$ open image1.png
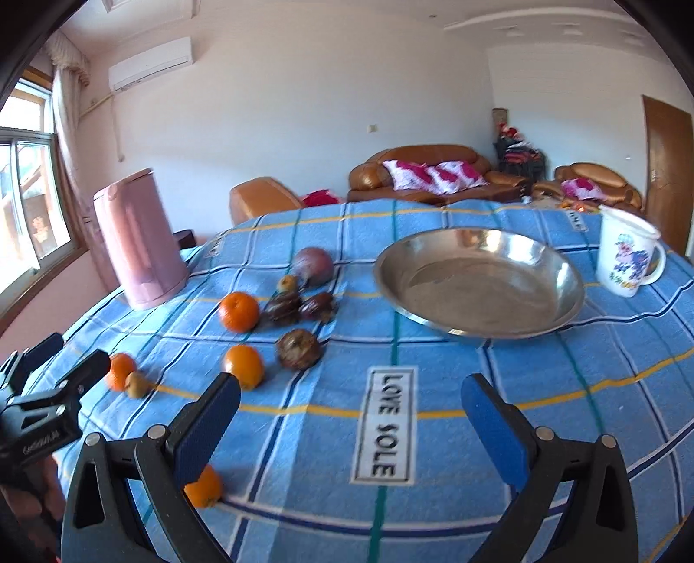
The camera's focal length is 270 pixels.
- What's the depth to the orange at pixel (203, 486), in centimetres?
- 11.0 centimetres
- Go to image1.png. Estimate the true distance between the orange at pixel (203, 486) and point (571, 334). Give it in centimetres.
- 31.2 centimetres
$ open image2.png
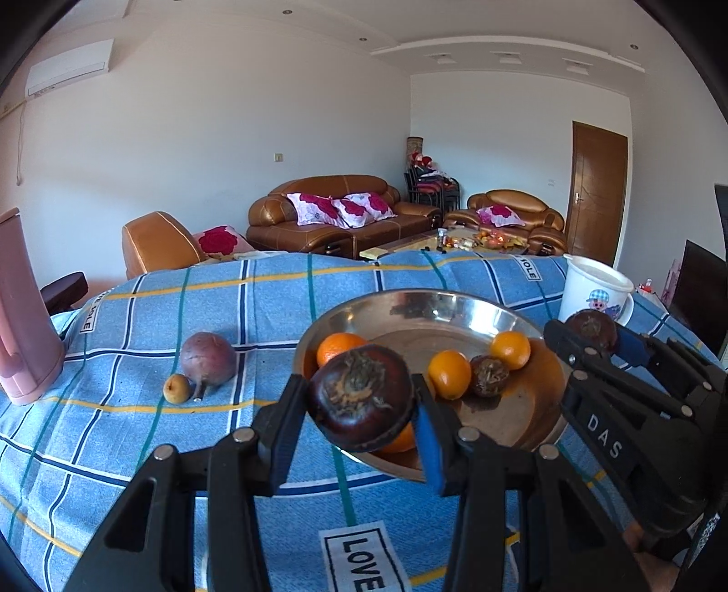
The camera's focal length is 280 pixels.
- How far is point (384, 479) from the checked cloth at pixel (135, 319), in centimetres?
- 32.0 centimetres
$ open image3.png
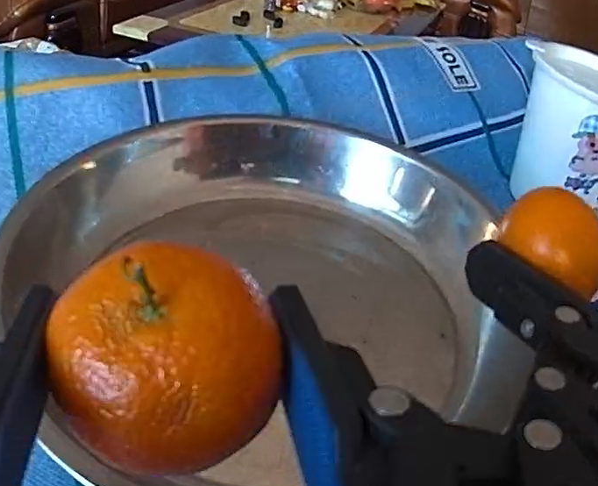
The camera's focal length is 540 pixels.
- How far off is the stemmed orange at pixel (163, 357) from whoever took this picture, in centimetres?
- 8.6 centimetres
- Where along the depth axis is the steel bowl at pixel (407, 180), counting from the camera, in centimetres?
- 28.8 centimetres
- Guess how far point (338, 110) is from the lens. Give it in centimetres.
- 33.2 centimetres
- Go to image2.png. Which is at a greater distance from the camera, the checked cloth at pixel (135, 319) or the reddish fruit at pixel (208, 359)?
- The checked cloth
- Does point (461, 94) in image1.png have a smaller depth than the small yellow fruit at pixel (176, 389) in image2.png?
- No
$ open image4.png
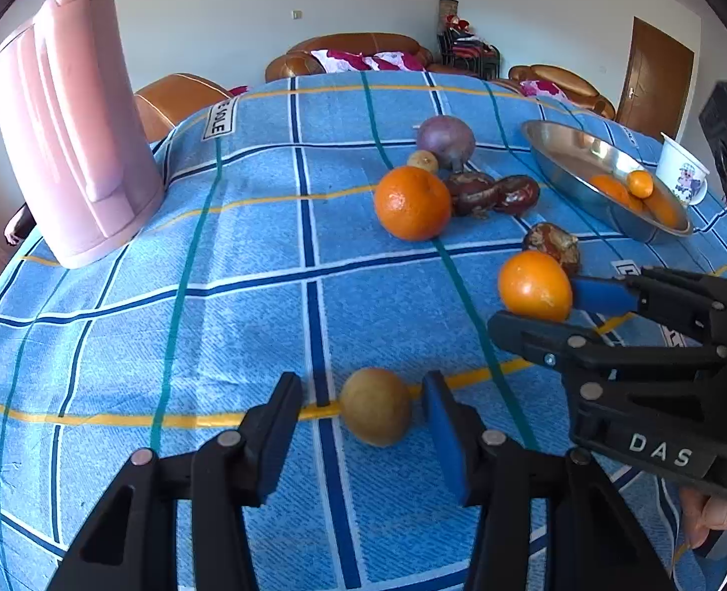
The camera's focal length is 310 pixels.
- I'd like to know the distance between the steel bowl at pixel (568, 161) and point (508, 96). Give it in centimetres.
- 11.1 centimetres
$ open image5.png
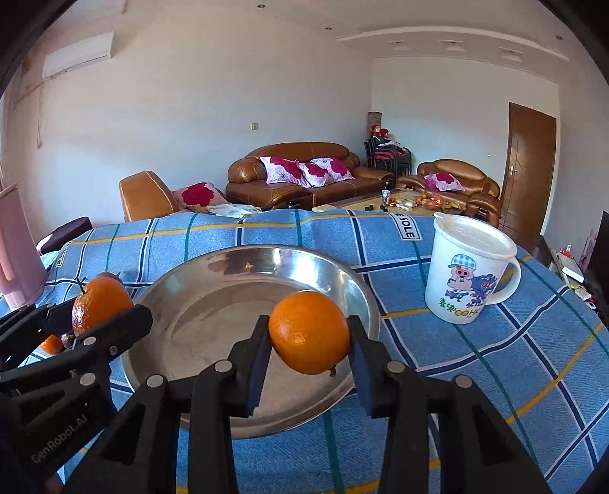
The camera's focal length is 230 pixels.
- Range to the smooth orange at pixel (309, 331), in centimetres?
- 9.4 centimetres
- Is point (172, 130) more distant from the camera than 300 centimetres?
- No
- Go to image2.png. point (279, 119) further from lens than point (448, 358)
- Yes
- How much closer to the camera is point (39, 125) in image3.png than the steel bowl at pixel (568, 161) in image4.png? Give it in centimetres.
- 4.1 centimetres
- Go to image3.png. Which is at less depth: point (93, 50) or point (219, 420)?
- Point (219, 420)
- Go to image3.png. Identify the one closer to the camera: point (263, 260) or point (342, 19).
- Point (263, 260)
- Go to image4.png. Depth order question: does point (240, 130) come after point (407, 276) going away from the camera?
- Yes
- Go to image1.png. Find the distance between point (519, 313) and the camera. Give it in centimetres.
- 23.1 centimetres
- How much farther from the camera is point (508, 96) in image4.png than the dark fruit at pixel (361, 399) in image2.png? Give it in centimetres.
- 19.9 centimetres
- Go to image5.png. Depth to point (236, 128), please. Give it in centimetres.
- 230.4 centimetres
